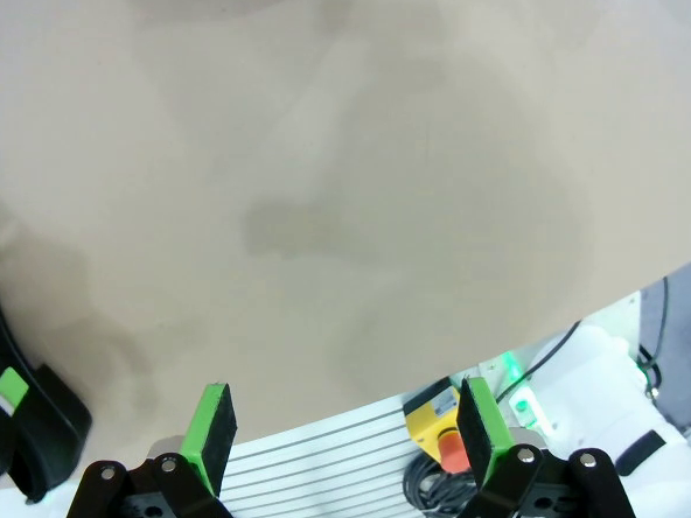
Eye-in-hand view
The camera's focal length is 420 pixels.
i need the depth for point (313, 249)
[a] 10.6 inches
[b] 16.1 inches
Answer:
[a] 10.6 inches
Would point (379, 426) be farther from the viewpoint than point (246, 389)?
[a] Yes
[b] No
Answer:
[a] Yes
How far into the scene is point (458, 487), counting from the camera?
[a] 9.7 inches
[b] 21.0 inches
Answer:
[b] 21.0 inches
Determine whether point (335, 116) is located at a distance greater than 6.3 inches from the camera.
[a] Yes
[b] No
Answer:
[a] Yes
